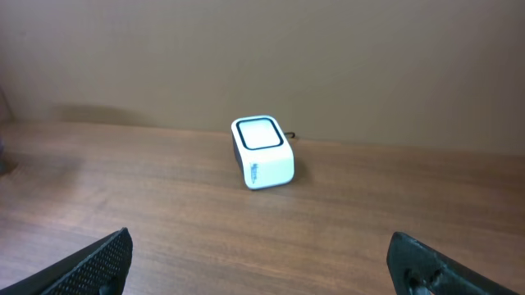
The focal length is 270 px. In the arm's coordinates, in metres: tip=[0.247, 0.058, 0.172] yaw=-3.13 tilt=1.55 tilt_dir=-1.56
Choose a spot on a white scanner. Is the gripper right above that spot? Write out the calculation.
White scanner: at (262, 153)
Going straight down, the gripper lands: below the picture
Offset right in the picture ≈ 0.000 m
Offset up in the picture ≈ 0.325 m
Picture right, in the arm's axes = (cos(yaw), sin(yaw)) = (cos(-3.13), sin(-3.13)) = (-1.000, -0.012)
Picture up, in the arm's axes = (-sin(yaw), cos(yaw)) = (0.012, -1.000)
Move = offset right · picture right + offset up · picture up = 0.000 · (-1.000, -0.012) + 0.325 · (0.012, -1.000) = (0.004, -0.325) m
Target = tip + move = (0.247, 0.058) + (0.004, -0.325) = (0.251, -0.267) m
Distance to move = √(0.004² + (-0.325)²) = 0.325 m
Lined up (within 0.02 m)? 0.325 ≥ 0.02, so no
